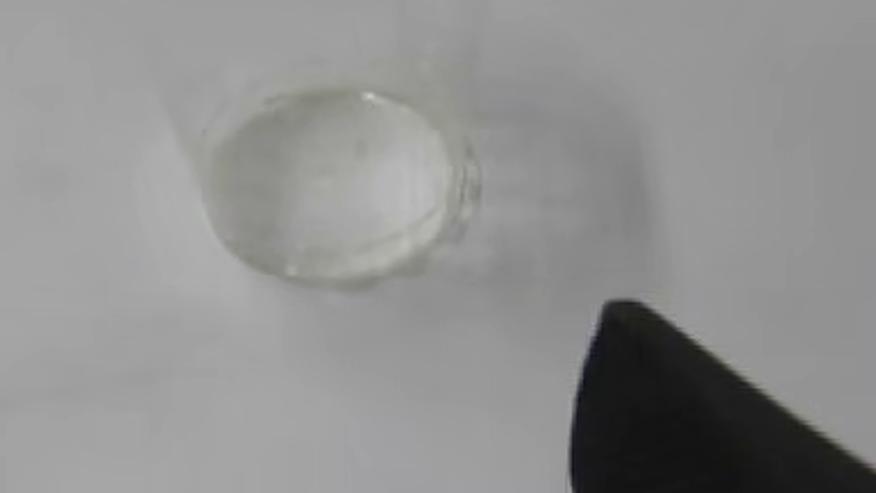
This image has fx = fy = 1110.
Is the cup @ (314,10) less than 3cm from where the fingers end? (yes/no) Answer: no
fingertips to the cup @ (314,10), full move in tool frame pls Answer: right: 0.7cm; up: 2.8cm; forward: 5.8cm
